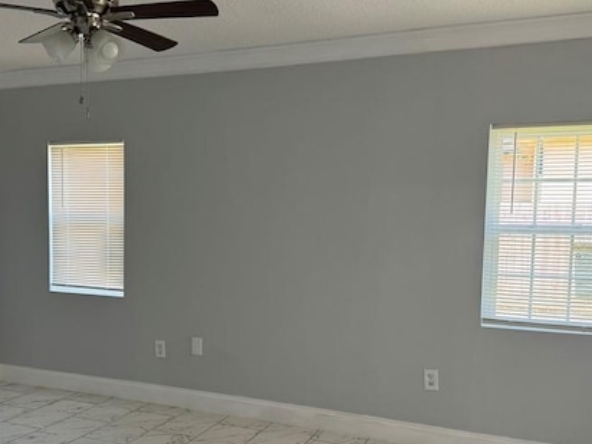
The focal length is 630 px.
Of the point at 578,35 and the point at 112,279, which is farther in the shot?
the point at 112,279

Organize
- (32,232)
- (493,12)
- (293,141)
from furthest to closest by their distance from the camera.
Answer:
(32,232), (293,141), (493,12)

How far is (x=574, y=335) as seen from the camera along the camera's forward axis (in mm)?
3657

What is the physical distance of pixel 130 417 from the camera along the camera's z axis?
434 centimetres

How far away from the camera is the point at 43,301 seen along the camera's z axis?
505cm

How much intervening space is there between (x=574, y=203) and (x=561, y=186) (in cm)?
12

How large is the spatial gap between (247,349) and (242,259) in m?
0.64

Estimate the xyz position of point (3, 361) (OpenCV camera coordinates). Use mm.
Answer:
(-2501, 1188, 5203)

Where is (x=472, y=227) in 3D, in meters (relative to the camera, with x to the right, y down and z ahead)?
(1.04, 0.04, 3.86)

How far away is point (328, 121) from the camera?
421cm

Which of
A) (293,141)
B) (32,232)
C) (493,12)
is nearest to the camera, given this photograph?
(493,12)

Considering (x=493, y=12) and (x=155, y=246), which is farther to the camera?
(x=155, y=246)

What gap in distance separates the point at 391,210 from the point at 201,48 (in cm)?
167

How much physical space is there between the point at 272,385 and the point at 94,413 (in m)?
1.32

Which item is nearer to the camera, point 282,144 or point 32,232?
point 282,144

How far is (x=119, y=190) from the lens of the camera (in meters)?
4.83

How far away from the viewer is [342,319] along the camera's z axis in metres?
4.15

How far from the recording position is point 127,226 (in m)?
4.77

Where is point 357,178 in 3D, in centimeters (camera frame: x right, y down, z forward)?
(39, -27, 413)

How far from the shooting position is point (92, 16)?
2465 millimetres

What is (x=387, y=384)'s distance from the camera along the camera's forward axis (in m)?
4.04

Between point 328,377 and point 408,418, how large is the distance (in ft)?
1.89

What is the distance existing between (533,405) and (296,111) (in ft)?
7.67
